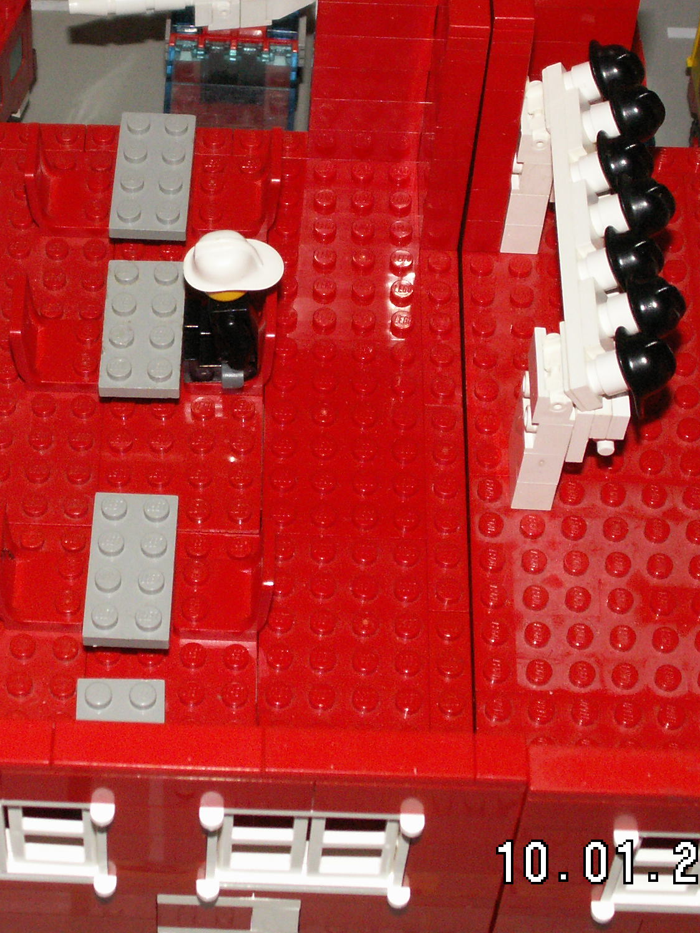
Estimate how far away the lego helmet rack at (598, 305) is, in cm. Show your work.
Opposite edges: (569, 68), (549, 510)
True span: about 8.7 cm
Apparent span = sqrt((569 - 549)^2 + (510 - 68)^2) = 442 px
Focal length: about 2430 px
Distance from the camera = focal length * true span / apparent span = 2430 * 8.7 / 442 = 47.8 cm
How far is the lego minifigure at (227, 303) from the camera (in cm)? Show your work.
Opposite edges: (239, 232), (200, 382)
True span: about 3.0 cm
Apparent span = sqrt((239 - 200)^2 + (382 - 232)^2) = 155 px
Distance from the camera = focal length * true span / apparent span = 2430 * 3.0 / 155 = 47.0 cm
